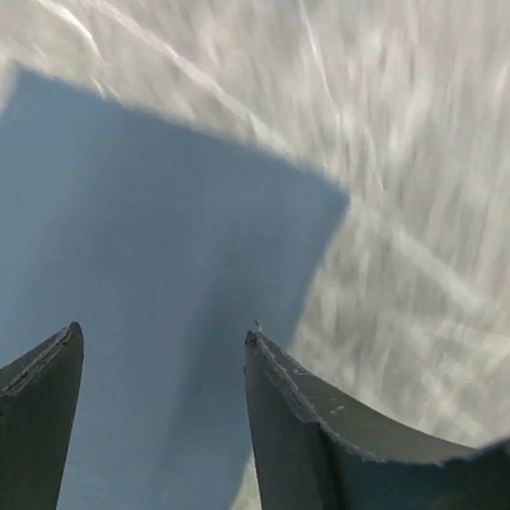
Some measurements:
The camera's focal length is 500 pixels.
Input: Looking at this frame, how far are the fingertips from the blue-grey cloth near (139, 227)? Answer in a sentence.
Output: From the fingertips, the distance to the blue-grey cloth comes to 17.0 cm.
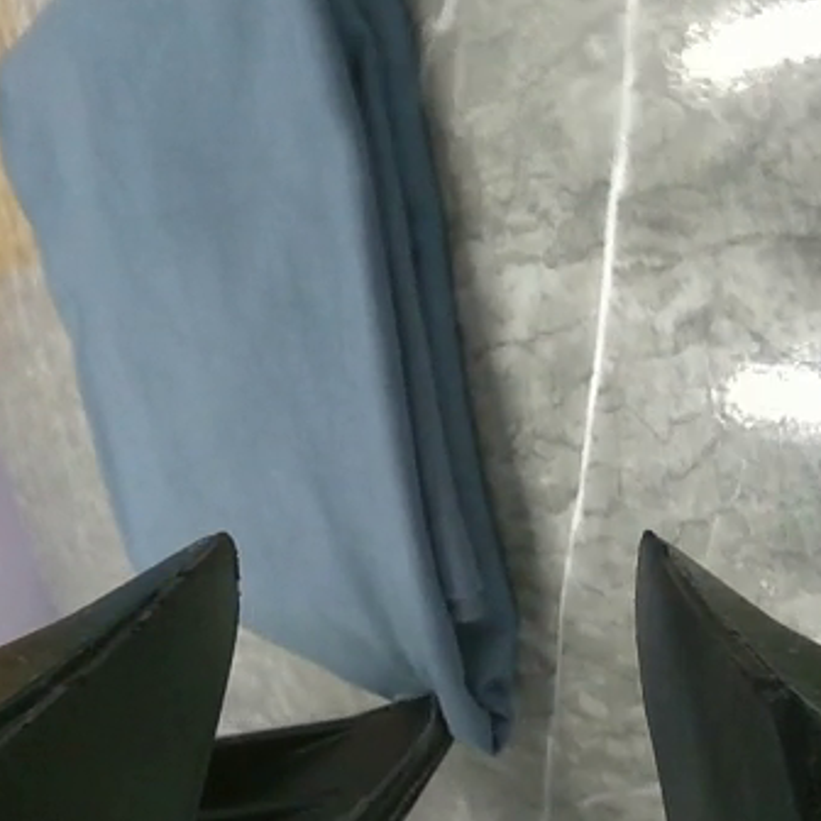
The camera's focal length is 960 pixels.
Input: Looking at this frame, how far are the fingertips from the blue-grey cloth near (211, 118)? Answer in a sentence.
Output: From the fingertips, the distance to the blue-grey cloth comes to 15.4 cm.
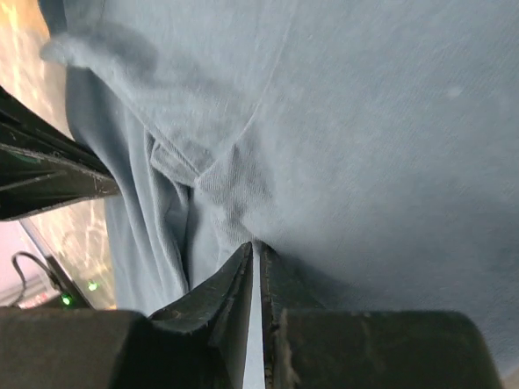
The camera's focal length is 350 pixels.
Input: Looking at this frame, how far are the fingertips from the blue-grey cloth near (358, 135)? Answer in a sentence.
Output: From the fingertips, the distance to the blue-grey cloth comes to 7.1 cm.
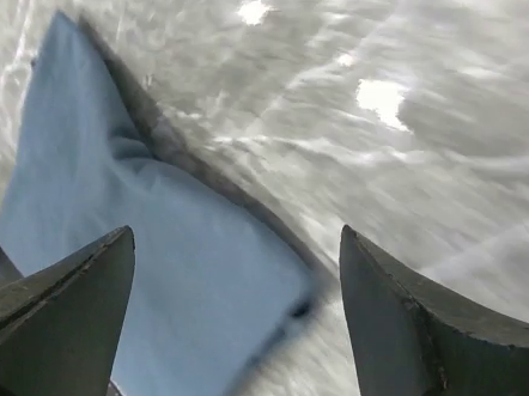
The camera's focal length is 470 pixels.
Input: Looking at this frame, how far are the fingertips from the blue-grey cloth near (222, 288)? Answer in a sentence.
Output: From the fingertips, the distance to the blue-grey cloth comes to 12.3 cm.
